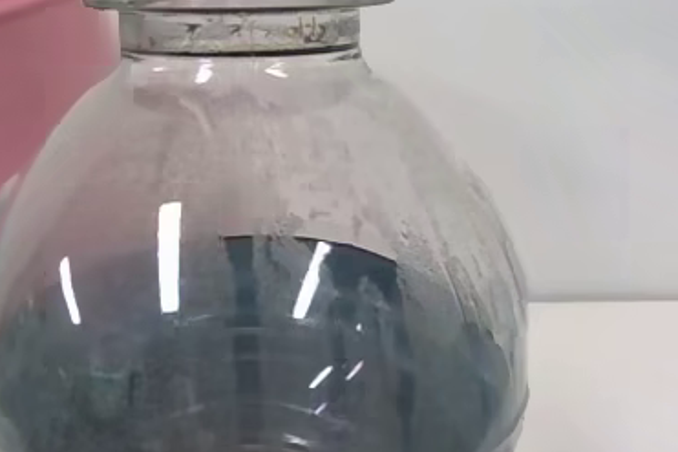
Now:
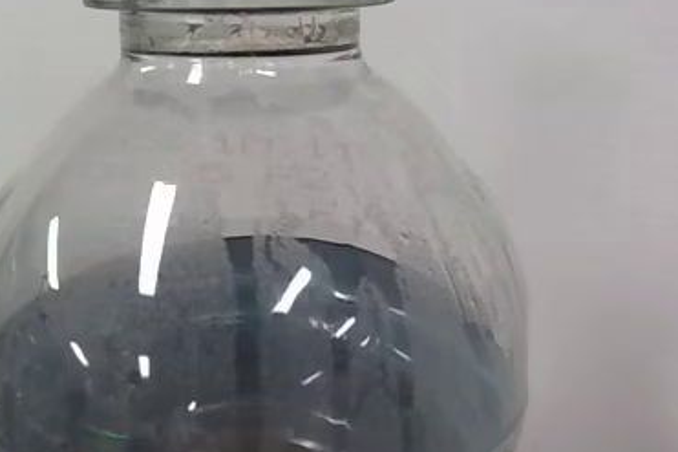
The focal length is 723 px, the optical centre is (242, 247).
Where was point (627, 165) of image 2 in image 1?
out of view
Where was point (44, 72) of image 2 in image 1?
out of view
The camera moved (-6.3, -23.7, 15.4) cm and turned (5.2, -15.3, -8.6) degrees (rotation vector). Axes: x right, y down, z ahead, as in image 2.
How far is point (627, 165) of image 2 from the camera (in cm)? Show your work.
Same point in image 1: out of view, so can't triangulate
Estimated depth ≈ 19.7 cm
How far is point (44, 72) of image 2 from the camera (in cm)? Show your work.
Same point in image 1: out of view, so can't triangulate
Estimated depth ≈ 27.3 cm
